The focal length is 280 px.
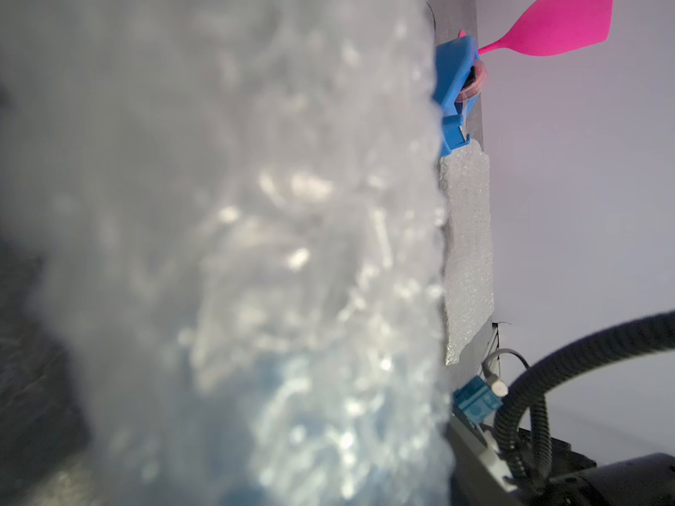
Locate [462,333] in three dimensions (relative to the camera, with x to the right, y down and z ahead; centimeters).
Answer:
(18.1, 11.1, 43.6)

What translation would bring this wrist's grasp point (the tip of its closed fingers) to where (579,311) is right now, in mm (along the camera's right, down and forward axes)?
(491, 61, 517)

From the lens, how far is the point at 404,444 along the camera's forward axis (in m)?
0.081

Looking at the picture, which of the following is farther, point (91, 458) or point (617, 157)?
point (617, 157)

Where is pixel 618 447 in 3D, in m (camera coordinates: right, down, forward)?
(0.599, 0.391, 0.662)

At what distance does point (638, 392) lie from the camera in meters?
0.612

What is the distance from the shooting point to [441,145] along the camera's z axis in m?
0.313

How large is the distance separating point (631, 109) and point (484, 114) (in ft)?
0.686

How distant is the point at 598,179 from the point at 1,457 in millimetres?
744

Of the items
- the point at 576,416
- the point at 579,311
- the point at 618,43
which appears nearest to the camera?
the point at 618,43

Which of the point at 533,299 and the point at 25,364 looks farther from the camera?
the point at 533,299

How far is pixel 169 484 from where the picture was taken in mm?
109

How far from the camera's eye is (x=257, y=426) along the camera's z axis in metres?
0.135

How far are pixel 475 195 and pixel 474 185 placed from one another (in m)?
0.017

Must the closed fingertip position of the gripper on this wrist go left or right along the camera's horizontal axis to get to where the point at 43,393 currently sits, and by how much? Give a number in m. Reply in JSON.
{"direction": "left", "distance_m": 0.084}

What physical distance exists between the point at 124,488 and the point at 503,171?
0.693 metres

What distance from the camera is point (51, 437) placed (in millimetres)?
83

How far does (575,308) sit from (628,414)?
0.775ft

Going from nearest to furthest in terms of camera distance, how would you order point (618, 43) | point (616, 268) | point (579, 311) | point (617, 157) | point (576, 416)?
point (618, 43) → point (617, 157) → point (616, 268) → point (579, 311) → point (576, 416)

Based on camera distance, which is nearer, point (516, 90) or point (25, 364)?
point (25, 364)

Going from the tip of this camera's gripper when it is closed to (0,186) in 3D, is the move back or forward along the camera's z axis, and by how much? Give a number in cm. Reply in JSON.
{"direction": "back", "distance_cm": 2.2}

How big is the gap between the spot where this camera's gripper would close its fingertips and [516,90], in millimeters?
659

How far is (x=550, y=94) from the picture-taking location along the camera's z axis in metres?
0.533

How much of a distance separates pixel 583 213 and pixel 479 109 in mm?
263

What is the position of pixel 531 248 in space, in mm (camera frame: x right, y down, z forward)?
(398, -9, 622)

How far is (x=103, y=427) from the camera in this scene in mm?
94

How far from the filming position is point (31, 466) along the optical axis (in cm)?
7.9
